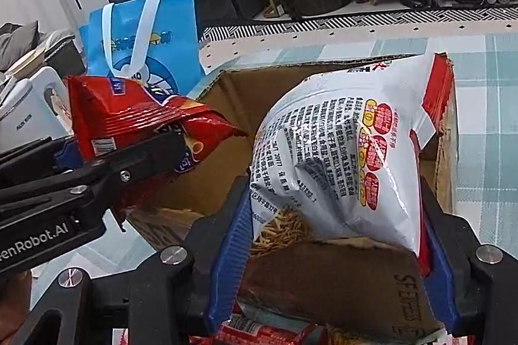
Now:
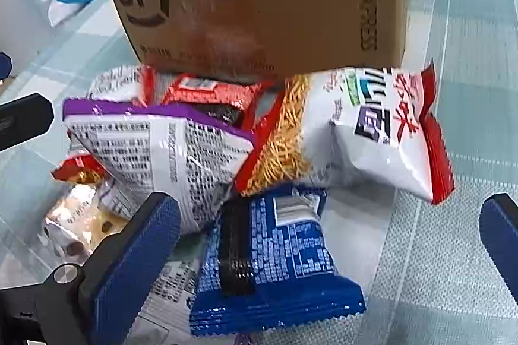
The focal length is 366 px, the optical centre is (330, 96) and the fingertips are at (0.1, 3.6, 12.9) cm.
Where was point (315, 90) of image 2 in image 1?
out of view
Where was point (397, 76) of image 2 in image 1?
out of view
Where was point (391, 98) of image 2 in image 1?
out of view
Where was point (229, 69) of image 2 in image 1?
[271, 310]
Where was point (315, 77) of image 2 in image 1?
out of view
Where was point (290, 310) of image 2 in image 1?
out of view
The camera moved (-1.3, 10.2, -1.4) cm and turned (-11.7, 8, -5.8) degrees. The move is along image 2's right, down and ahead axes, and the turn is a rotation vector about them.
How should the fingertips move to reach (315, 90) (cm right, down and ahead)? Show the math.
In image 1: out of view, so can't triangulate
Estimated depth ≈ 16.7 cm
Right of the camera = (x - centre x) * depth / focal length = (315 - 330) * 16.7 / 366 = -0.7 cm
Down from the camera = (y - centre y) * depth / focal length = (90 - 96) * 16.7 / 366 = -0.3 cm
From the fingertips = (right, down, depth) - fingertips = (-0.7, -0.3, 16.7) - (0.1, 3.6, 12.9) = (-0.8, -3.9, 3.8) cm
Between the fingers? no
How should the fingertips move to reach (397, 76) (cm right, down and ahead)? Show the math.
In image 1: out of view, so can't triangulate
Estimated depth ≈ 17.4 cm
Right of the camera = (x - centre x) * depth / focal length = (397 - 330) * 17.4 / 366 = 3.2 cm
Down from the camera = (y - centre y) * depth / focal length = (76 - 96) * 17.4 / 366 = -1.0 cm
From the fingertips = (right, down, depth) - fingertips = (3.2, -1.0, 17.4) - (0.1, 3.6, 12.9) = (3.1, -4.6, 4.5) cm
Between the fingers? no
